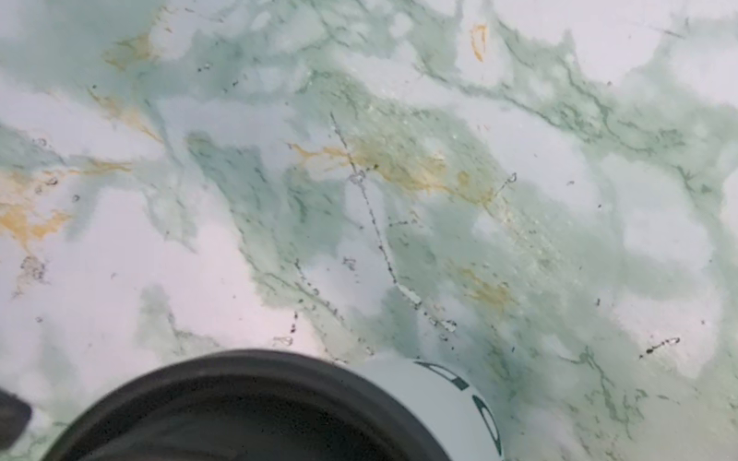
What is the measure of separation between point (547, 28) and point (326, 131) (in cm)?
8.6

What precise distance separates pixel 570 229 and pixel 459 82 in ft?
0.20

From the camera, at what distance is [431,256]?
22.1 centimetres

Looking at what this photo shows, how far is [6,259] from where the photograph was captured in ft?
0.89

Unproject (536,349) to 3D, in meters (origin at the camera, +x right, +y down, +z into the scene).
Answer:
(0.058, 0.039, 0.206)

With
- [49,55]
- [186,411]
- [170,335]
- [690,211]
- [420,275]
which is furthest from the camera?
[49,55]

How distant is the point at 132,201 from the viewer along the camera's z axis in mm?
258

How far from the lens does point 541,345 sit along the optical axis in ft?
0.67

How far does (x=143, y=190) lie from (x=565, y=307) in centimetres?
15.8

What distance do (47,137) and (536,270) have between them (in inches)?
7.30

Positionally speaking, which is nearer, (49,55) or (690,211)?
(690,211)

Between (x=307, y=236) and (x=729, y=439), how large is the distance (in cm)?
16.2

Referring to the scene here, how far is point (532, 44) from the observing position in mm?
215

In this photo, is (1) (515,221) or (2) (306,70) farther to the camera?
(2) (306,70)

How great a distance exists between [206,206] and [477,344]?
10.9cm

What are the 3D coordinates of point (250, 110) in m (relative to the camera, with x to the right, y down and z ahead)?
(-0.038, -0.039, 0.246)

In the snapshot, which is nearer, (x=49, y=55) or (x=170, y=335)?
(x=170, y=335)

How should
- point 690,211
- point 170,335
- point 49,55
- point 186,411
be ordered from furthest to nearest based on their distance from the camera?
1. point 49,55
2. point 170,335
3. point 690,211
4. point 186,411

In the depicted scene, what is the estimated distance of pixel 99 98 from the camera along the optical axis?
0.27 metres

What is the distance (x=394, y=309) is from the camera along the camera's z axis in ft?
0.73

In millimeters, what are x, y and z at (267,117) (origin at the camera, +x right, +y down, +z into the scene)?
(-32, -37, 244)

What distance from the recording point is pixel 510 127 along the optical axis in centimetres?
21.5

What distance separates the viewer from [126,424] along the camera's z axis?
4.97 inches
